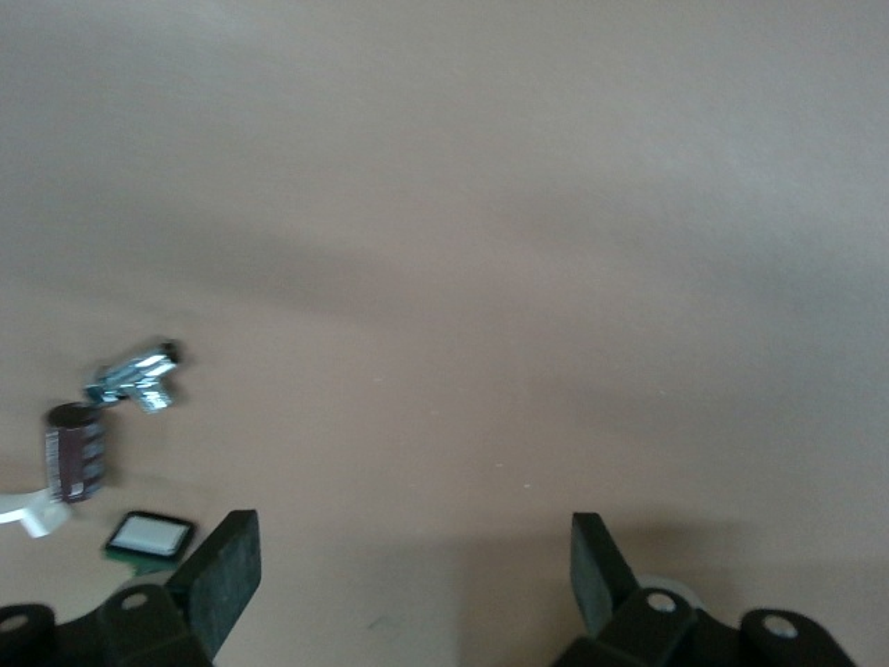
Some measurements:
### Which direction, left or right, aligns the end effector with the curved white clip?
left

### Is the curved white clip beyond where the jaws end up after a 9 centimetres advance along their pointing direction?
yes

